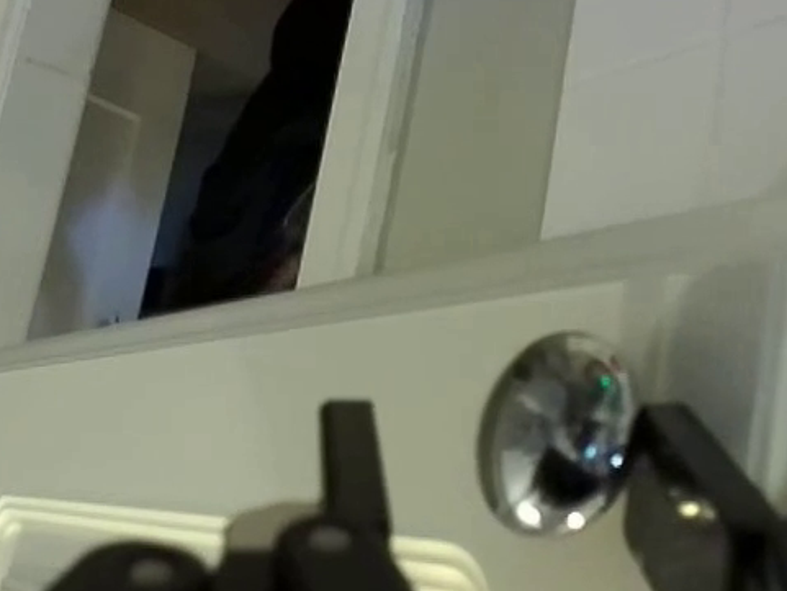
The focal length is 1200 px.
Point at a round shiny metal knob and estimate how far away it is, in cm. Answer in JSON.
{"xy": [562, 410], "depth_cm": 18.0}
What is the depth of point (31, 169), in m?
1.713
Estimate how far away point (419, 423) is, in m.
0.229
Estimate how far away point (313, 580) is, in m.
0.118
